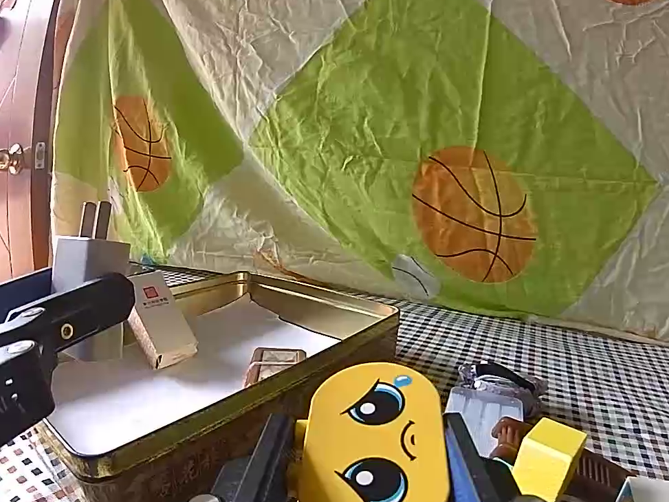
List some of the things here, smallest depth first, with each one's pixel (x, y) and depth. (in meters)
small metal rectangular object: [104, 210]; 0.142 m
small metal rectangular object: [89, 209]; 0.143 m
small white box: [165, 337]; 0.306 m

